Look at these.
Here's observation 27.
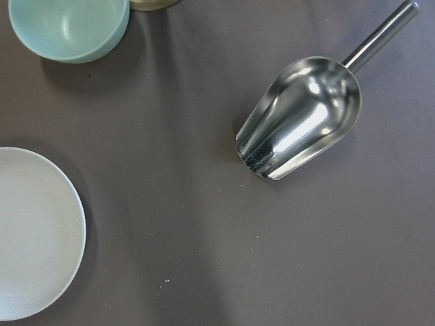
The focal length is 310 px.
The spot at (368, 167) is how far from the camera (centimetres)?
37.0 cm.

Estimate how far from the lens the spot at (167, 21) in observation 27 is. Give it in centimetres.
39.5 cm.

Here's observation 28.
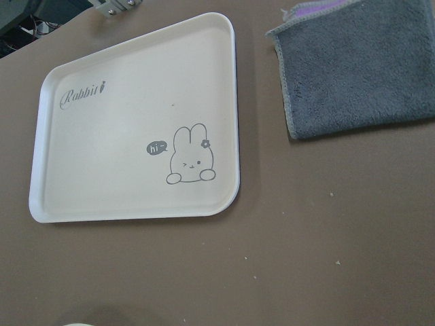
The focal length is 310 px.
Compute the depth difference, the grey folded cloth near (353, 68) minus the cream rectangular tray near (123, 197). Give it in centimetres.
-9.9 cm.

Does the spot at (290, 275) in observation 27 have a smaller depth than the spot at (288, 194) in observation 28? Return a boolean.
False

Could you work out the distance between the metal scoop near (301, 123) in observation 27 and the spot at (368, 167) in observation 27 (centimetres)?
9.9 cm.

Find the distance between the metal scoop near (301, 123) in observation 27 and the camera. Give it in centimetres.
35.0 cm.

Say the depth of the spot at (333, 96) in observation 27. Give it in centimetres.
34.2 cm.

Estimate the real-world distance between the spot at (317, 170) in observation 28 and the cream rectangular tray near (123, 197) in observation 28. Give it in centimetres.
22.2 cm.

